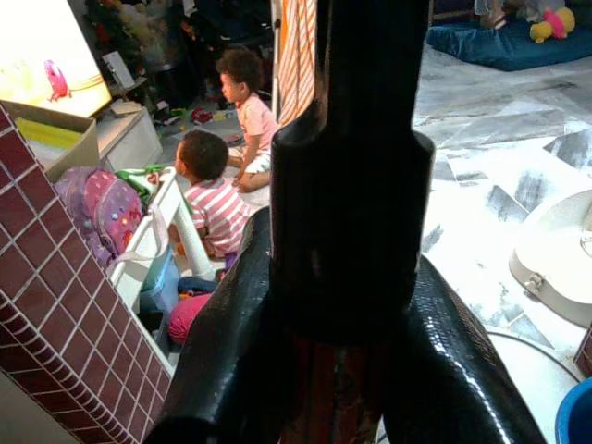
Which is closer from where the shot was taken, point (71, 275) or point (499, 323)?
point (71, 275)

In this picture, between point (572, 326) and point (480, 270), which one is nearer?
point (572, 326)

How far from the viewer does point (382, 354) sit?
6.1 centimetres

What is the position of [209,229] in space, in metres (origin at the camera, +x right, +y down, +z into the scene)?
(-0.293, 0.030, 1.251)

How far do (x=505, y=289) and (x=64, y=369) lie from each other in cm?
102.1

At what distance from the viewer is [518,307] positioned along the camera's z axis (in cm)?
97.4

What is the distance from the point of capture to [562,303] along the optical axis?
3.003ft

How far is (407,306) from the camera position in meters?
0.06

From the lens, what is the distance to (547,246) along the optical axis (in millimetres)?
1044

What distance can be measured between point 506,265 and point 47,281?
1109 mm

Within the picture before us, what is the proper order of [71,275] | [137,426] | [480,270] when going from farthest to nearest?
[480,270]
[137,426]
[71,275]

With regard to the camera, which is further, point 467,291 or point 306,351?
point 467,291

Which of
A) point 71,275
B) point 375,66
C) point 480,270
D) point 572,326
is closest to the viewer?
point 375,66

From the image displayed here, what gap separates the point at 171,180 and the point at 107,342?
54.4 centimetres

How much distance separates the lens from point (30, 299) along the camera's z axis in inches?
17.38

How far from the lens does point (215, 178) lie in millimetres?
1241

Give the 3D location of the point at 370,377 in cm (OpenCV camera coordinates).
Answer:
(1.2, 2.6, 6.3)

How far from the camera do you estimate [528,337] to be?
2.978ft

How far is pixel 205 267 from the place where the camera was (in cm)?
120.5

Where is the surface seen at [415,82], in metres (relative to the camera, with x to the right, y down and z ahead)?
(0.018, -0.021, 0.056)

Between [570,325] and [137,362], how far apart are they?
3.205 feet

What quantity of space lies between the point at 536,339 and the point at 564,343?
0.06m

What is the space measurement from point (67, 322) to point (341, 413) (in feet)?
1.78
